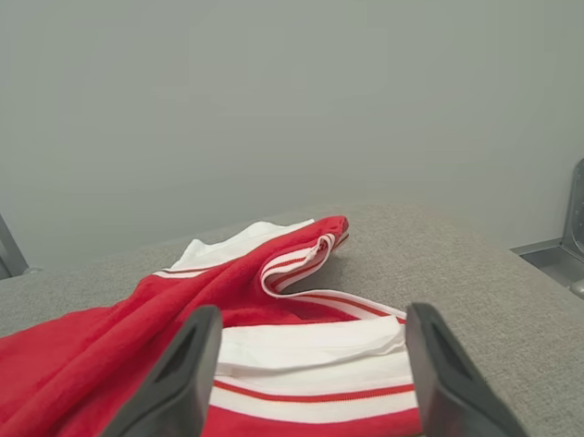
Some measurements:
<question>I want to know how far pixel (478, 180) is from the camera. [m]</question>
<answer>0.775 m.</answer>
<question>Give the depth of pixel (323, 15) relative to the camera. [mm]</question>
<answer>629 mm.</answer>
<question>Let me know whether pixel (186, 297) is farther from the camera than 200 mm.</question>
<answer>Yes.</answer>
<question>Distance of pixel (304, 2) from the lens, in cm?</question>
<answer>62.0 cm.</answer>
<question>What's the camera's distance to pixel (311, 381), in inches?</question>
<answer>8.3 in.</answer>
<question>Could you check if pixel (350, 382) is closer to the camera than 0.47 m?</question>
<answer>Yes.</answer>
